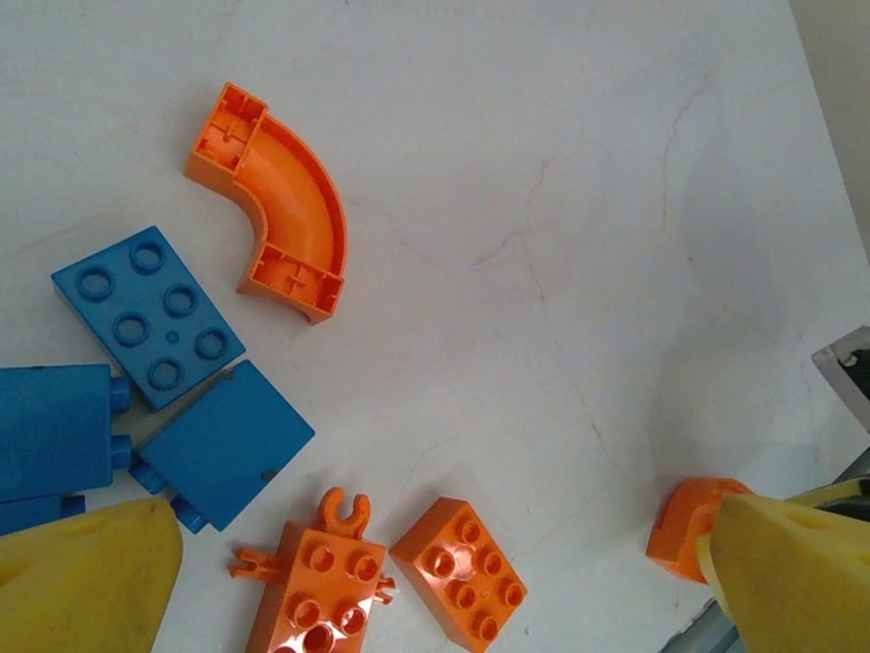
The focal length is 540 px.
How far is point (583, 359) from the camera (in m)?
0.281
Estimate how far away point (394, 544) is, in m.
0.207
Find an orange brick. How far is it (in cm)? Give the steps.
Location: (460, 565)
Edges: (422, 517), (500, 628)
Apparent size = sqrt((500 - 422)^2 + (628 - 517)^2) = 136 px
True size ≈ 5.0 cm
Depth = focal length * true size / apparent size = 540 * 5.0 / 136 = 19.9 cm
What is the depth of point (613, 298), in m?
0.302
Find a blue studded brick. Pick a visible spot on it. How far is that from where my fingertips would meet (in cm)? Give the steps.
Where the fingertips would meet: at (444, 524), depth ≈ 9.4 cm
Blue studded brick: at (147, 316), depth ≈ 15.8 cm
Ahead = object depth - fingertip depth = 15.8 - 9.4 = 6.4 cm
Right of the fingertips ≈ -8.7 cm
Down from the fingertips ≈ -3.8 cm
Straight-line distance = sqrt(ahead^2 + right^2 + down^2) = sqrt(6.4^2 + (-8.7)^2 + (-3.8)^2) = 11.4 cm
